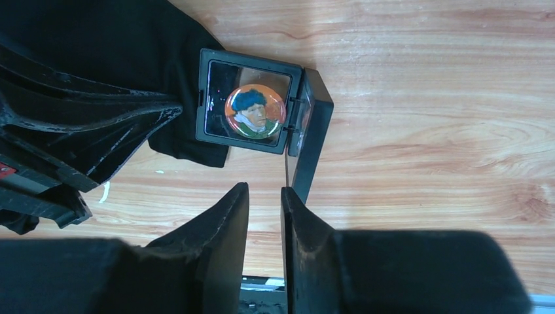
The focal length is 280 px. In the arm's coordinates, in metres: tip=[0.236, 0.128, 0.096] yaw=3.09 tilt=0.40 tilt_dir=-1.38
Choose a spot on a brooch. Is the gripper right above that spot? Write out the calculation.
Brooch: pixel (255, 111)
Spot straight below the gripper: (277, 135)
Error right in the image ≈ -0.014 m
Error up in the image ≈ 0.020 m
Image right, in the arm's axes = (cos(yaw), sin(yaw)) = (cos(3.09), sin(3.09)) = (-0.999, 0.052)
Image up, in the arm's axes = (-sin(yaw), cos(yaw)) = (-0.052, -0.999)
Move = error right × image right + error up × image up = -0.014 × (-0.999, 0.052) + 0.020 × (-0.052, -0.999) = (0.013, -0.021) m
Target = tip + move = (0.236, 0.128) + (0.013, -0.021) = (0.249, 0.107) m
Distance to move = √(0.013² + (-0.021)²) = 0.025 m
Lined up (within 0.02 m)? 0.025 ≥ 0.02, so no
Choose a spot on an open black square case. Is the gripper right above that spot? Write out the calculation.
Open black square case: pixel (209, 98)
Spot straight below the gripper: (277, 135)
Error right in the image ≈ -0.048 m
Error up in the image ≈ 0.029 m
Image right, in the arm's axes = (cos(yaw), sin(yaw)) = (cos(3.09), sin(3.09)) = (-0.999, 0.052)
Image up, in the arm's axes = (-sin(yaw), cos(yaw)) = (-0.052, -0.999)
Move = error right × image right + error up × image up = -0.048 × (-0.999, 0.052) + 0.029 × (-0.052, -0.999) = (0.046, -0.031) m
Target = tip + move = (0.236, 0.128) + (0.046, -0.031) = (0.282, 0.097) m
Distance to move = √(0.046² + (-0.031)²) = 0.055 m
Lined up (within 0.02 m)? 0.055 ≥ 0.02, so no
